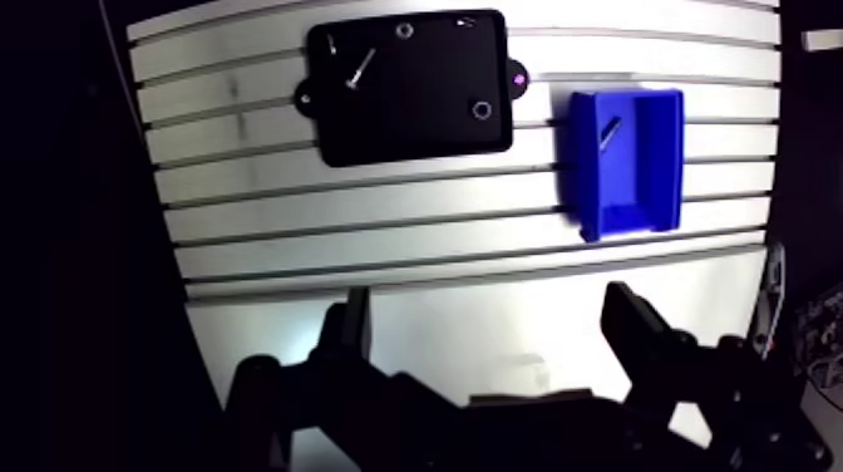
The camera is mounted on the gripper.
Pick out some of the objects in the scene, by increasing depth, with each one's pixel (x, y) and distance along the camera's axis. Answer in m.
metal bolt: [404, 30]; 0.455 m
black plastic tray: [444, 83]; 0.475 m
metal bolt: [482, 111]; 0.483 m
blue plastic bin: [627, 146]; 0.498 m

